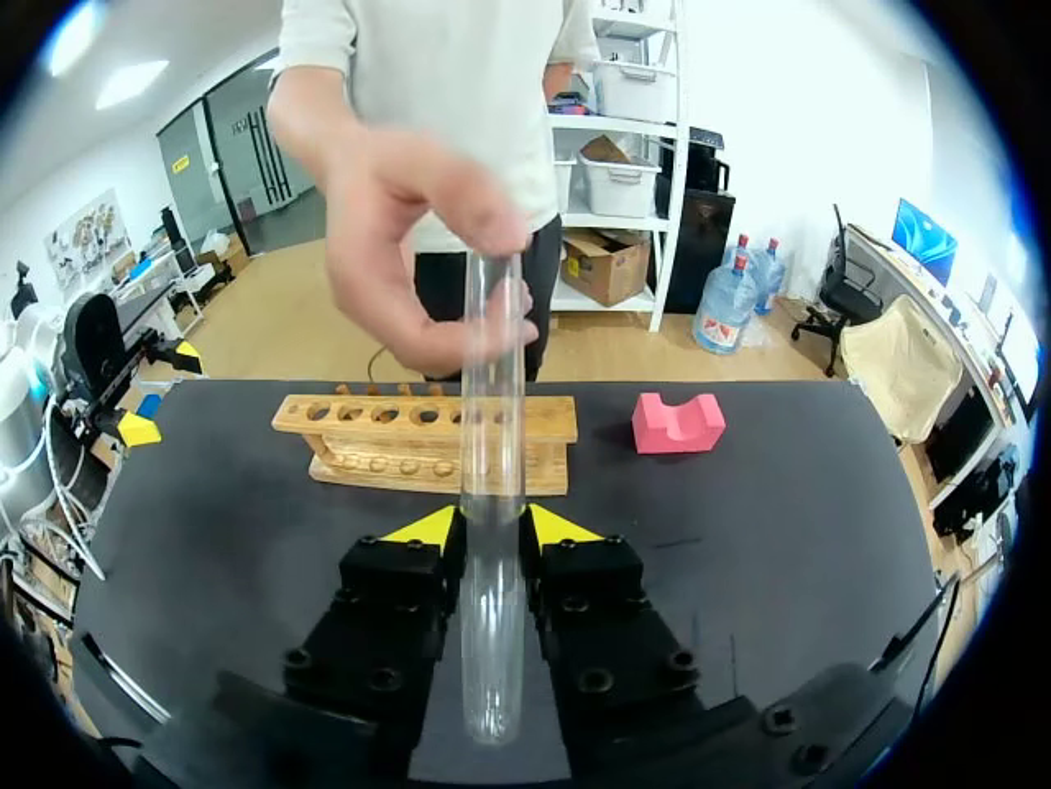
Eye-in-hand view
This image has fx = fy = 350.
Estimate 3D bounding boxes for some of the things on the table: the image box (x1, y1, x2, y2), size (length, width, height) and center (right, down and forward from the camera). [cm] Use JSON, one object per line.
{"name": "pink foam block", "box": [632, 393, 726, 454], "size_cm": [8.4, 3.9, 4.0], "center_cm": [14.3, 3.2, 30.5]}

